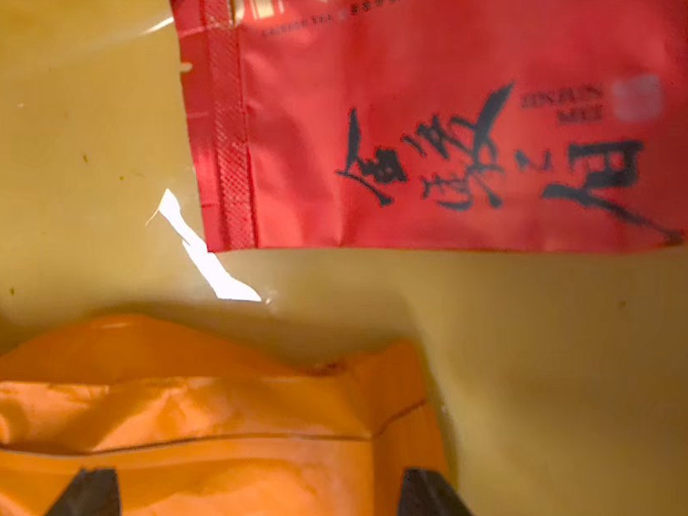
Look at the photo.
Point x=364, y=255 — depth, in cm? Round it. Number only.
12

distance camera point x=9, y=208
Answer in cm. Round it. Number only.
14

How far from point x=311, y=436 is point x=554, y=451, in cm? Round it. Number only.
5

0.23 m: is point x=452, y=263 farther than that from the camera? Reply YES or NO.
NO

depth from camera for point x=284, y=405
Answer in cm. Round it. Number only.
11

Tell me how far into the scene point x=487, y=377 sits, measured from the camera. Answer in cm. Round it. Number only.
12

